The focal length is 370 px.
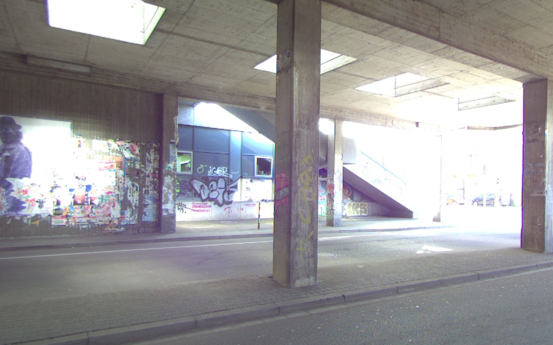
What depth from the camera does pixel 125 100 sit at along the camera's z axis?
12.1 metres

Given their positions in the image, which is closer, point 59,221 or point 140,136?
point 59,221

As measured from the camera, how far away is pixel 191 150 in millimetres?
16685

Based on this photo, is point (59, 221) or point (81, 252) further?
point (59, 221)

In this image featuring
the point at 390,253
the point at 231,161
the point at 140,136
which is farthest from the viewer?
the point at 231,161

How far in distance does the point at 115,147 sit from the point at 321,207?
11.3m

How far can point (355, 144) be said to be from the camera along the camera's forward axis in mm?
21297

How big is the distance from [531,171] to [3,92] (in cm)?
1393

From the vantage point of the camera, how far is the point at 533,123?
889 cm

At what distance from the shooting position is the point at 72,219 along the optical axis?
1126 centimetres

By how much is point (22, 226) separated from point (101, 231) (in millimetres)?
2015

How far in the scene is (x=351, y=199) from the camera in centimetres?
2106

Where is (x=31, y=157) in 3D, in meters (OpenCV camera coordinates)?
(-6.93, -0.39, 10.83)

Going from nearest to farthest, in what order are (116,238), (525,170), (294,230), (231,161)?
(294,230) < (525,170) < (116,238) < (231,161)

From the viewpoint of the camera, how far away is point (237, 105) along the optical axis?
46.4 feet

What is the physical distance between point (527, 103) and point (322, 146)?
330 inches

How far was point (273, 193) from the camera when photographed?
547cm

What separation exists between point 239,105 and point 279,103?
9002 mm

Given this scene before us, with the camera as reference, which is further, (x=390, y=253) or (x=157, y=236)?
(x=157, y=236)

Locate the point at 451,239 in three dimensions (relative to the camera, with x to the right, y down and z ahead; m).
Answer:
(5.40, 1.99, 11.19)

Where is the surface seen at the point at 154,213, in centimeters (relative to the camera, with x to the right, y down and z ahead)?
(-404, 130, 1240)

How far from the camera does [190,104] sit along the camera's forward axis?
16.6 m

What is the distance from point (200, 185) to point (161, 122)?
16.1ft
